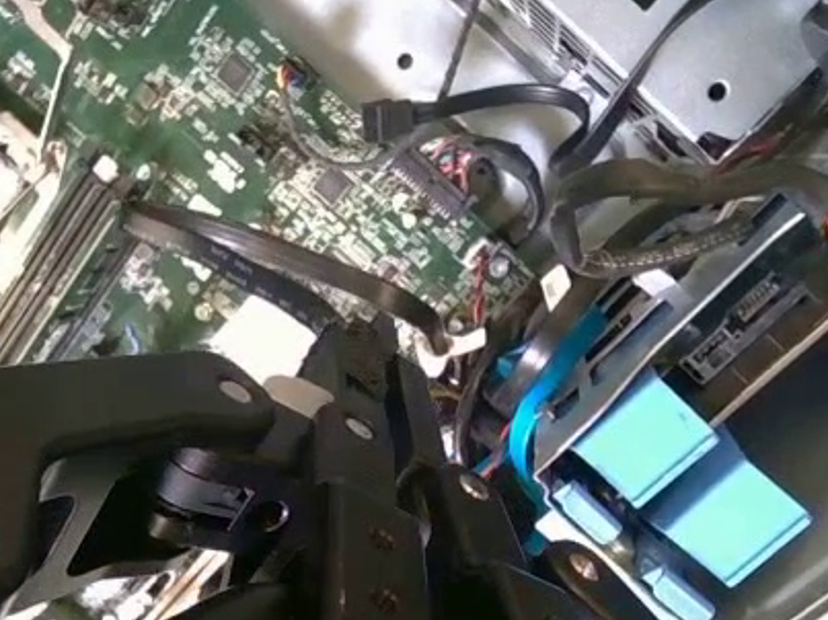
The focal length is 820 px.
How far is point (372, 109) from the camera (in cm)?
29.1
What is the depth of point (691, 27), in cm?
21.7
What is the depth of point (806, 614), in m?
0.193
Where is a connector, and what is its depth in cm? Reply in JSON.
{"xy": [389, 120], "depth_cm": 29.3}
